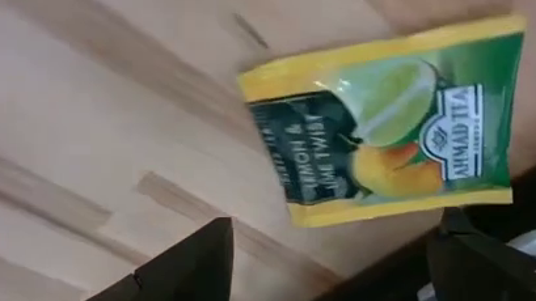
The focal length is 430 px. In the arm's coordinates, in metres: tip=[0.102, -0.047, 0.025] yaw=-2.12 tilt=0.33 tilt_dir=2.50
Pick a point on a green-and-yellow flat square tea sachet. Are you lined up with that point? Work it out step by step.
Green-and-yellow flat square tea sachet: at (395, 121)
Going straight down, the gripper lands at: (334, 154)
Error right in the picture ≈ 0.018 m
Error up in the picture ≈ 0.013 m
Picture right, in the arm's axes = (cos(yaw), sin(yaw)) = (cos(-2.12), sin(-2.12)) = (-0.522, -0.853)
Picture up, in the arm's axes = (-sin(yaw), cos(yaw)) = (0.853, -0.522)
Move = error right × picture right + error up × picture up = 0.018 × (-0.522, -0.853) + 0.013 × (0.853, -0.522) = (0.002, -0.022) m
Target = tip + move = (0.102, -0.047) + (0.002, -0.022) = (0.104, -0.069) m
Length of the move = √(0.002² + (-0.022)²) = 0.022 m
Lined up (within 0.02 m)? 0.022 ≥ 0.02, so no
